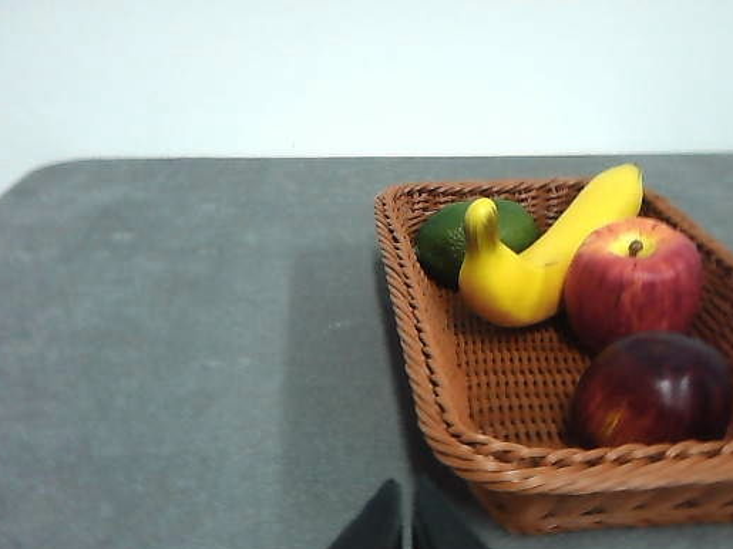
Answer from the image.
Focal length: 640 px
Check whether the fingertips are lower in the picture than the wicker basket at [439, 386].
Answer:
yes
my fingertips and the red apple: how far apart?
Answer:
234 mm
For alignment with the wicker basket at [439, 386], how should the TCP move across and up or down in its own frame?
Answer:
right: 11 mm, down: 33 mm
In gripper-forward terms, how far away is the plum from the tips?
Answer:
126 mm
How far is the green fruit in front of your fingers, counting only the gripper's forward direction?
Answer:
297 mm
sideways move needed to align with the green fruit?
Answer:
right: 25 mm
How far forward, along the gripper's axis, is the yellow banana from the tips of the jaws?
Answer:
265 mm
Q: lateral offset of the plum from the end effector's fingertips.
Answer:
right: 95 mm
